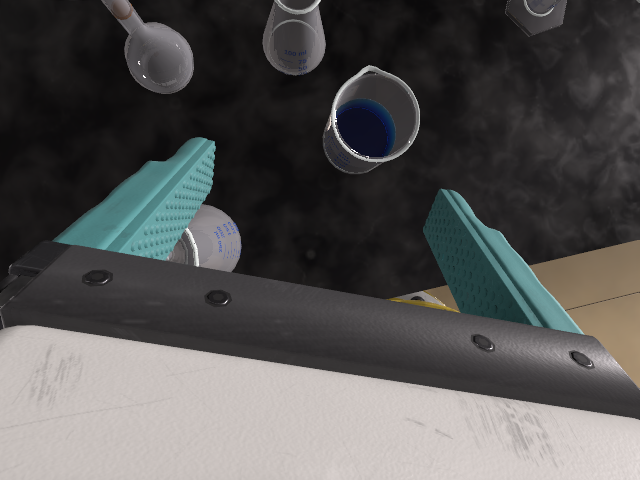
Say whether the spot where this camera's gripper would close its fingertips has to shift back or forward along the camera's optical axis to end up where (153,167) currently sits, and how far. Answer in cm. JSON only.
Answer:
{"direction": "back", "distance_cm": 5.0}

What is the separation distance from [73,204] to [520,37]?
0.505m

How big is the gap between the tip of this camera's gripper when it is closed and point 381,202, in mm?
242

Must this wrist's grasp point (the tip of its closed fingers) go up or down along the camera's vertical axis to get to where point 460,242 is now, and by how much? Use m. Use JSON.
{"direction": "down", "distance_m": 0.026}

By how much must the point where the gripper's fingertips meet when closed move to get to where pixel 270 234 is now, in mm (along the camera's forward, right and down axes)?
(223, -55, 19)

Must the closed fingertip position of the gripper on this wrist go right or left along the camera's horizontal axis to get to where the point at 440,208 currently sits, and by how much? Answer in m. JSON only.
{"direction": "right", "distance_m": 0.053}

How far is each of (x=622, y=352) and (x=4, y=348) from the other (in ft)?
5.715

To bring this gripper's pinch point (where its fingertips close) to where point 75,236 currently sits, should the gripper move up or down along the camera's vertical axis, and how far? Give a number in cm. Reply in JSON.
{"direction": "down", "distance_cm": 2.4}

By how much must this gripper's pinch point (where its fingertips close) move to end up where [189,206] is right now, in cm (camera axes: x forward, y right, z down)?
(-3.6, -5.3, 1.2)

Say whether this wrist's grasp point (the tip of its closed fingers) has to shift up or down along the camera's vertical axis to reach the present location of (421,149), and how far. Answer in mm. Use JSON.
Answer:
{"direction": "up", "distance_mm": 74}

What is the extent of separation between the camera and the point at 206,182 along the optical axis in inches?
6.68

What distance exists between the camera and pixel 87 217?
10.0 centimetres

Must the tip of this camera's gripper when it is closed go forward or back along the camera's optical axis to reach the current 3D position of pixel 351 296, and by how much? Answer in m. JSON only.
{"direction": "back", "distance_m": 0.107}

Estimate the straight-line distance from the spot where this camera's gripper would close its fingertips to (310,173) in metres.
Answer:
0.229

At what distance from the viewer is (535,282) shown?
0.122 m

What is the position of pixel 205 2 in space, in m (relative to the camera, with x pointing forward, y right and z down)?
(0.391, -0.116, -0.241)

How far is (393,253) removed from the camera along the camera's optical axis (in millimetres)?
420

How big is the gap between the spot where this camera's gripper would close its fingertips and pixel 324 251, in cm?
23.2

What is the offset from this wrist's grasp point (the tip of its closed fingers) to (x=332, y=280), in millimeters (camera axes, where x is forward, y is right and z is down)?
(231, 11, 68)

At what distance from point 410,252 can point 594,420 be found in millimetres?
364
